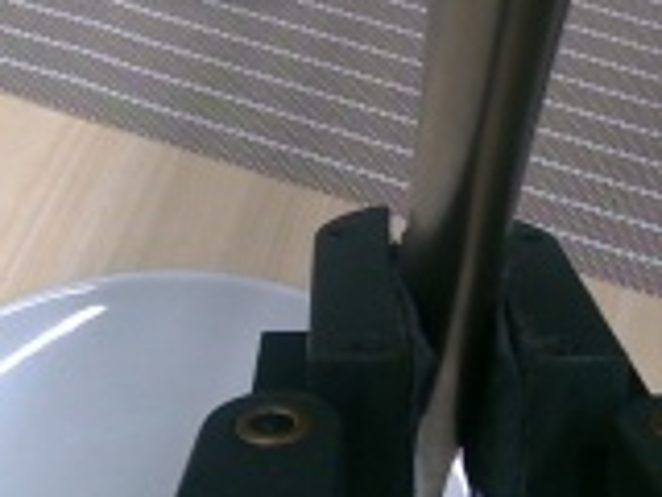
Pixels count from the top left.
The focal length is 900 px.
what is distance between pixel <618, 221> and pixel <606, 449>
In centimeters, please. Leave out the unit.
22.5
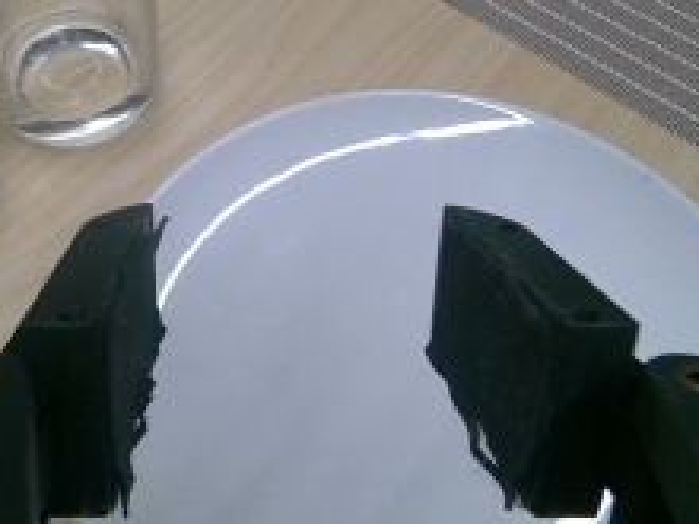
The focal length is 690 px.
what is distance between pixel <81, 271> and pixel <579, 436>
In centimeters, please. Leave out the unit.
6.1
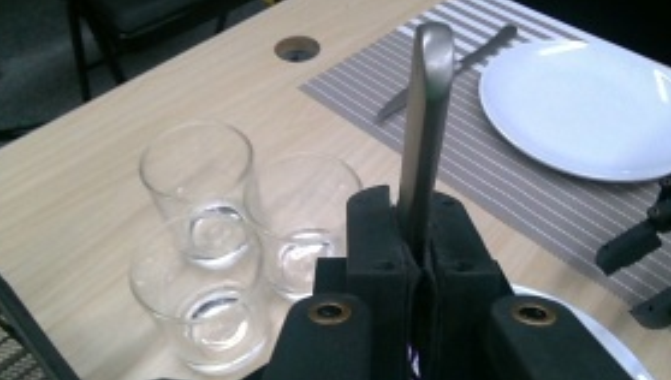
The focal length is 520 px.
what is distance between pixel <576, 34> and pixel <508, 8>
In centimeters, please. Leave out the unit.
8.6
